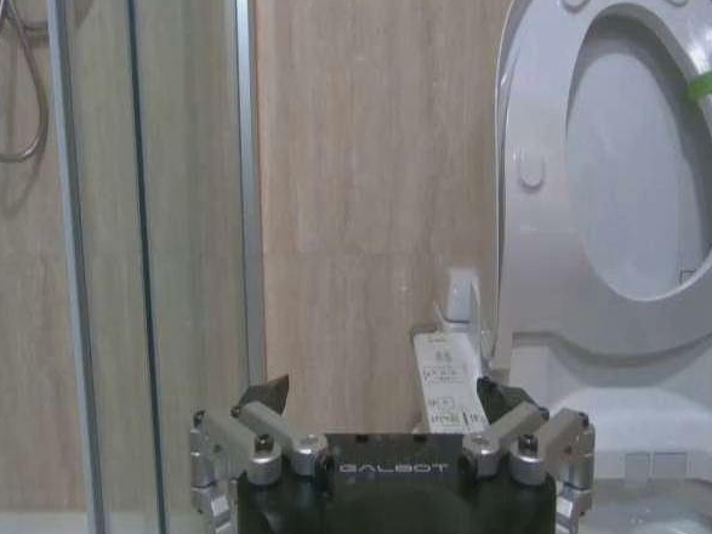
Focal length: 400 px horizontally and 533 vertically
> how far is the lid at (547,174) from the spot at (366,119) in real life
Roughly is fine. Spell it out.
Forty-three centimetres.
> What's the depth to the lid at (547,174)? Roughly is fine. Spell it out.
Forty-nine centimetres.
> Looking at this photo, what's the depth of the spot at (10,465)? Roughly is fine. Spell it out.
Eighty-nine centimetres.
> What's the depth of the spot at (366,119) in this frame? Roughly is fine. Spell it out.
Eighty-three centimetres.
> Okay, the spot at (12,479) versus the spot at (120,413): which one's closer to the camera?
The spot at (120,413).
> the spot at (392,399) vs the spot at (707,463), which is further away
The spot at (392,399).
